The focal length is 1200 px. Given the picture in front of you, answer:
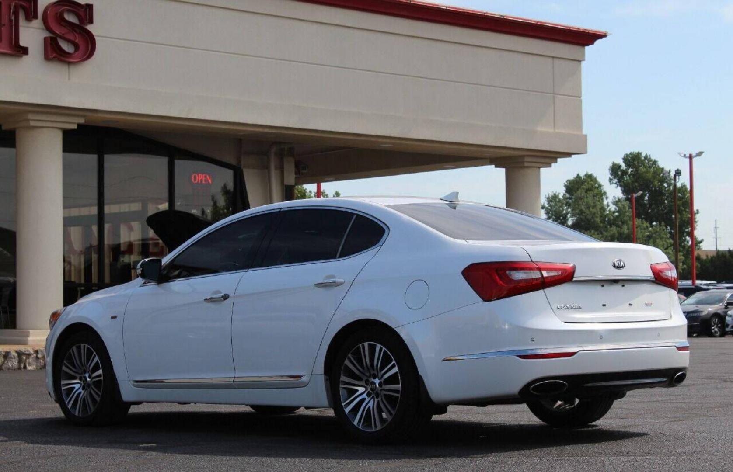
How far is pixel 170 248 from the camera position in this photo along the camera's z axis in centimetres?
2083

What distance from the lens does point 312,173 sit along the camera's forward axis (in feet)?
88.5

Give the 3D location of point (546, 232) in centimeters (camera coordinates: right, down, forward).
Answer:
(118, -2, 787)

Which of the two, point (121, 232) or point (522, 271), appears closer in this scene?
point (522, 271)

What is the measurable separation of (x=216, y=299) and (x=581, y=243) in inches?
102

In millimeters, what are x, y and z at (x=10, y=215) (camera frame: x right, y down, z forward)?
(-5901, -337, 19875)

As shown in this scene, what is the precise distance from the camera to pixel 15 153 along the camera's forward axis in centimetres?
1998

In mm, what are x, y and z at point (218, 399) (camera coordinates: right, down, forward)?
(-1035, 1139, 8352)

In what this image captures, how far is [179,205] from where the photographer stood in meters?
22.3

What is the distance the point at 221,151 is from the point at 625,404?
14195mm

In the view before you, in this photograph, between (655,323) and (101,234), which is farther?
(101,234)

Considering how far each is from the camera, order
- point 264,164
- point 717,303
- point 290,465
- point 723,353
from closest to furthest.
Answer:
point 290,465, point 723,353, point 264,164, point 717,303

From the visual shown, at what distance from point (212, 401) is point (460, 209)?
86.4 inches

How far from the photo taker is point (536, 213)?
2355 centimetres

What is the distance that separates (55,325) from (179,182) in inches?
506

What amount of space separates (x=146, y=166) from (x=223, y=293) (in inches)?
537

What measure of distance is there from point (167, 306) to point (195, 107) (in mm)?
10245

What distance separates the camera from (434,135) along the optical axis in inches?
843

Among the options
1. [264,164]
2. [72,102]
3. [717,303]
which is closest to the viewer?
[72,102]

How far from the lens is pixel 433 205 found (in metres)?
8.15

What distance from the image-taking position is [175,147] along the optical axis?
72.4ft

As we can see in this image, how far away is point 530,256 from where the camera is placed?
705 cm

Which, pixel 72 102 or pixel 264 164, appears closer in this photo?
pixel 72 102
